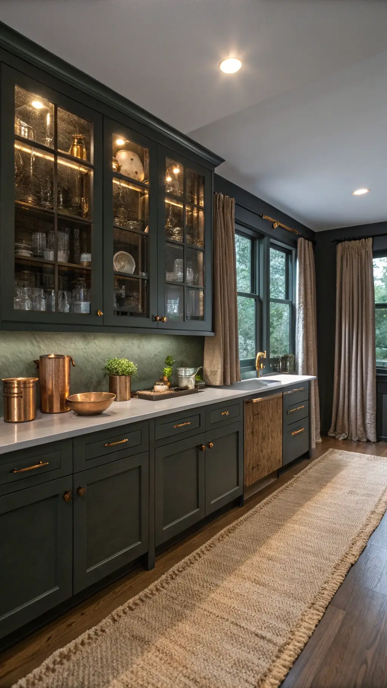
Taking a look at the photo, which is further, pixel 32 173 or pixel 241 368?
pixel 241 368

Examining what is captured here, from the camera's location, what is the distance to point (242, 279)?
167 inches

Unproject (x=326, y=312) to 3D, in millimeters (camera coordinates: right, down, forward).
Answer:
(1807, -434, 5488)

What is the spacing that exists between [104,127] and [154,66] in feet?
1.39

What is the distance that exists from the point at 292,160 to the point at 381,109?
2.84 feet

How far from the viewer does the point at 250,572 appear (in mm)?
2201

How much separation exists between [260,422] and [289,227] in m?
2.62

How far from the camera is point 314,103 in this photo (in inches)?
97.8

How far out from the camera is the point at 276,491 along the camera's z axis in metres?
3.36

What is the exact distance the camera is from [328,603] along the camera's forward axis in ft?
6.45

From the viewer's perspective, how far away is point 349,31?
173cm

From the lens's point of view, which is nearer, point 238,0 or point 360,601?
point 238,0

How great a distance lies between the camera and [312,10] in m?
1.61

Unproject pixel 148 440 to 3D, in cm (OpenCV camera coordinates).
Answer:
(-24, 52, 218)

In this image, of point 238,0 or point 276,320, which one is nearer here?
point 238,0

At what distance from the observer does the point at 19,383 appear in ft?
6.18

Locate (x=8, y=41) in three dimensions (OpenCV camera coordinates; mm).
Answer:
(-816, -1335, 1783)

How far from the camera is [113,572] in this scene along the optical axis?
207 centimetres

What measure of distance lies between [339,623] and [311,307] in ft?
12.6

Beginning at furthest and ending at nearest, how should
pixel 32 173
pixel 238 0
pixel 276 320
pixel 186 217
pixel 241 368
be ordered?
1. pixel 276 320
2. pixel 241 368
3. pixel 186 217
4. pixel 32 173
5. pixel 238 0

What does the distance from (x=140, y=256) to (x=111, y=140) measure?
67 centimetres

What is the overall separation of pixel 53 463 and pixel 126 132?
6.21 feet

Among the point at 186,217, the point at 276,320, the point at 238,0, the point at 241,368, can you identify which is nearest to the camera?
the point at 238,0
